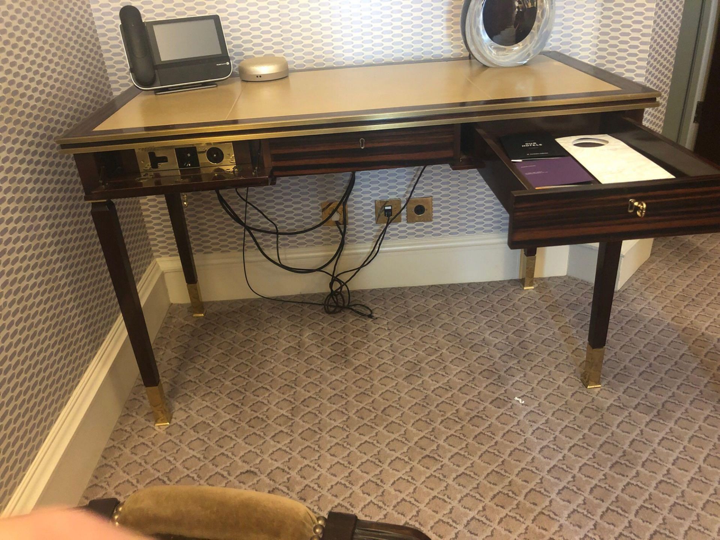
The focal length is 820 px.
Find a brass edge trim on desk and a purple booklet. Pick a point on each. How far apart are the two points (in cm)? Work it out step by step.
Brass edge trim on desk: pixel (358, 117), depth: about 174.5 cm
Purple booklet: pixel (554, 172), depth: about 168.5 cm
Difference in the image plane: about 42.0 cm
Depth difference = 174.5 - 168.5 = 6.0 cm
Total distance = sqrt(difference in the image plane^2 + depth difference^2) = sqrt(42.0^2 + 6.0^2) = 42.4 cm
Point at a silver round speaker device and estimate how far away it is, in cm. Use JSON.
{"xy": [263, 68], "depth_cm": 206.6}
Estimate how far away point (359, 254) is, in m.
2.458
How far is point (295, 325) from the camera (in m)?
2.371
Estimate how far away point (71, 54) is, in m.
2.004
